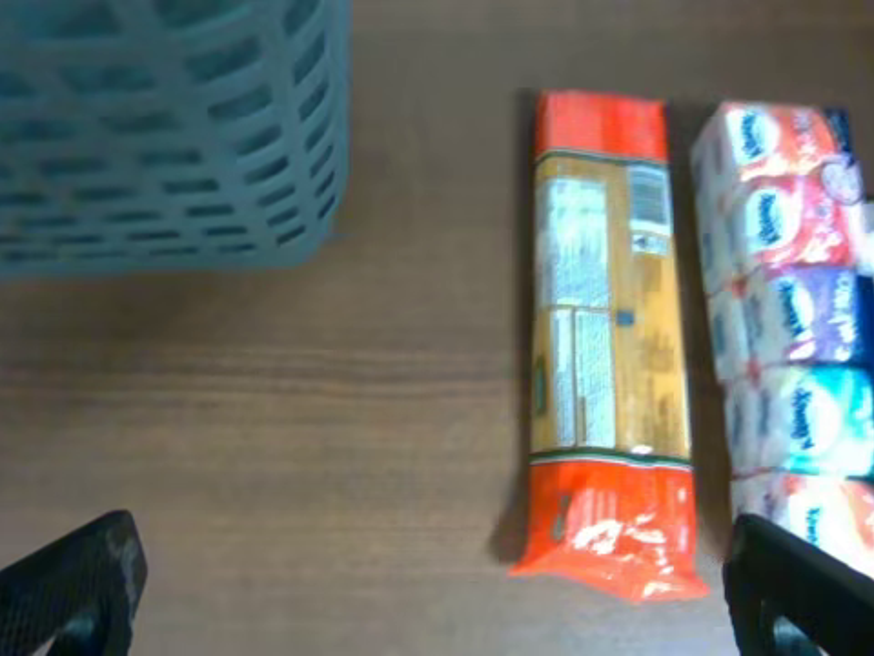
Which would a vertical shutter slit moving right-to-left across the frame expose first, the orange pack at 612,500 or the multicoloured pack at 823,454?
the multicoloured pack

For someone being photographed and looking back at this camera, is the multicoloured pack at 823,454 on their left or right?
left

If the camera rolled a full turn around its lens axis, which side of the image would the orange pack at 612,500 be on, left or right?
right

